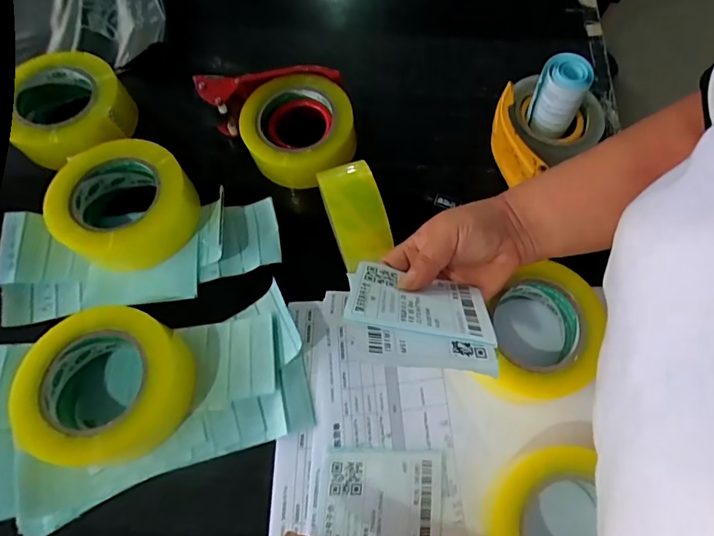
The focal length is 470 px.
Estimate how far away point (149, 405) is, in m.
0.371
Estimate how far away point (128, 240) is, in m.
0.440
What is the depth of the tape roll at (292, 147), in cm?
51.9
